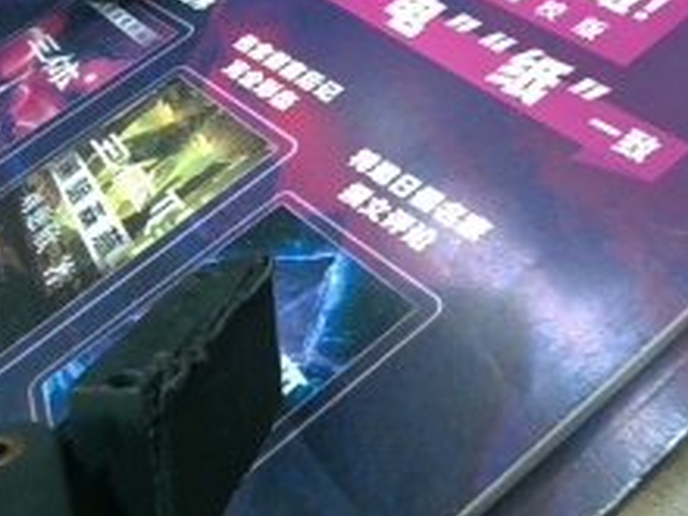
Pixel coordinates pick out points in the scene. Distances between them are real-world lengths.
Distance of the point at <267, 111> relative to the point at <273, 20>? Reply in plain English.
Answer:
Straight-line distance, the point at <273, 20> to the point at <267, 111>: 2.6 cm.
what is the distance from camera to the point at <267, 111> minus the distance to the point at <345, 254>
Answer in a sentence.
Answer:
The extra depth of the point at <267, 111> over the point at <345, 254> is 2.3 cm.
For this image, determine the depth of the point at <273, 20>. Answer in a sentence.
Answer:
From the viewpoint of this photo, the point at <273, 20> is 15.5 cm away.
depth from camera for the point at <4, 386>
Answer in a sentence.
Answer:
The point at <4, 386> has a depth from the camera of 12.1 cm.
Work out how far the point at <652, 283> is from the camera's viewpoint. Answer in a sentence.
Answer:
The image puts the point at <652, 283> at a depth of 9.8 cm.
